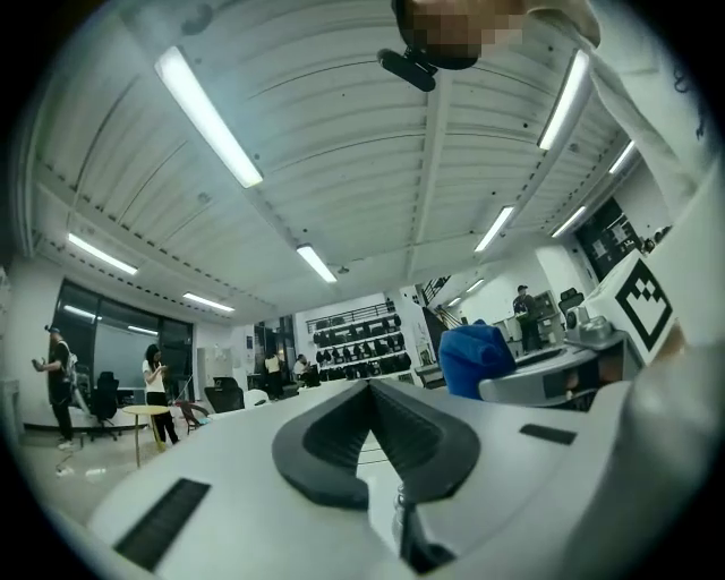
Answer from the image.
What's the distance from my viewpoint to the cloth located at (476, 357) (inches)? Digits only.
5.3
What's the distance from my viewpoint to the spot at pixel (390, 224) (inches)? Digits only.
98.8
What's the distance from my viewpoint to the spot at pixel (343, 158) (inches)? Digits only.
56.4
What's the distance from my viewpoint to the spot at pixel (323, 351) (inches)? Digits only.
137.0
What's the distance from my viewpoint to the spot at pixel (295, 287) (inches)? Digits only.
143.2
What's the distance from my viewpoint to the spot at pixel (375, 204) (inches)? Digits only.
82.4
